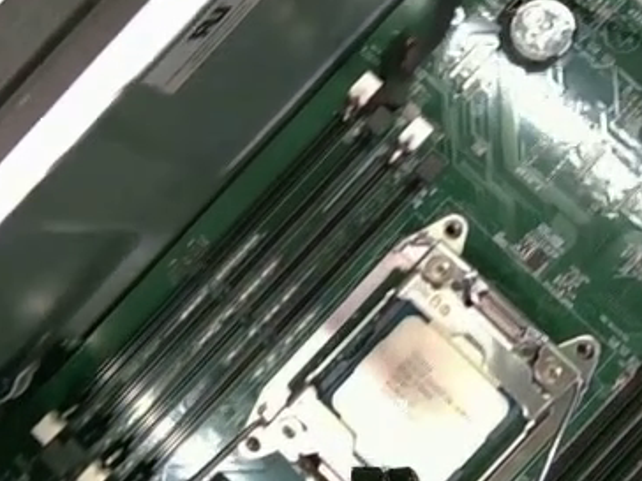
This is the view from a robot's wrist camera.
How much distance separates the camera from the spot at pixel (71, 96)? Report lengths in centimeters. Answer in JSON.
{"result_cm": 8.1}
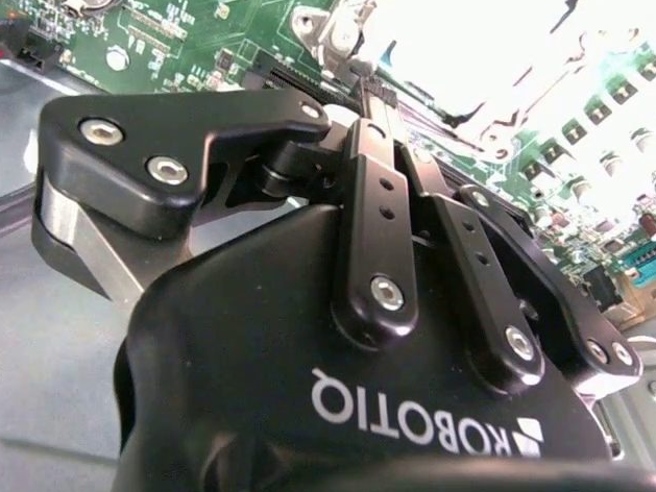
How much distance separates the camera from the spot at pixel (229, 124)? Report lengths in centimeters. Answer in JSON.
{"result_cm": 8.7}
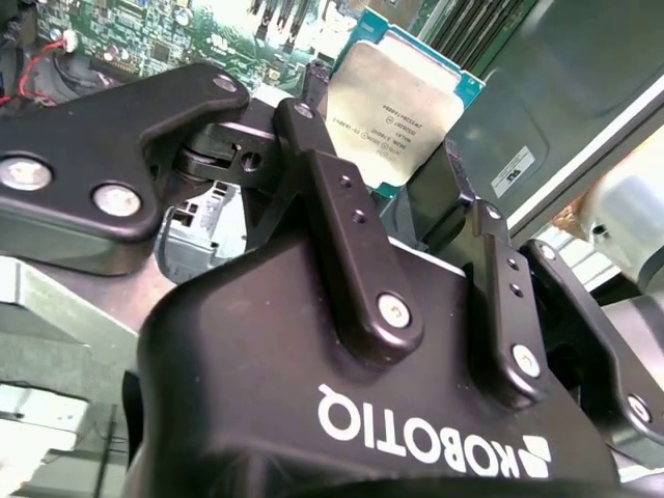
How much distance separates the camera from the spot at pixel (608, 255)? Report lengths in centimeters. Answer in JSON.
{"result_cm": 41.5}
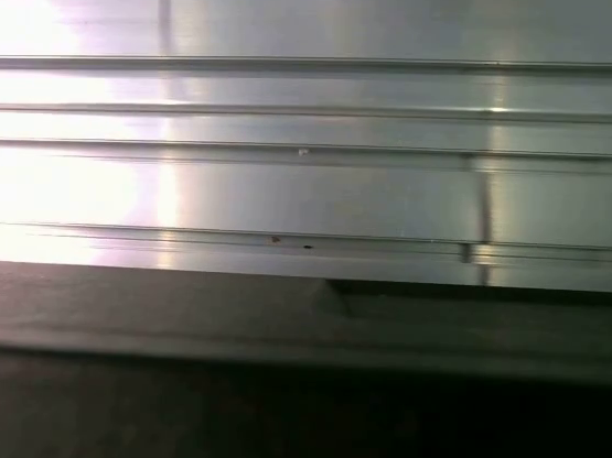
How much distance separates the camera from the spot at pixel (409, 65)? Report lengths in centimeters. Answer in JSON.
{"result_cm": 19.5}
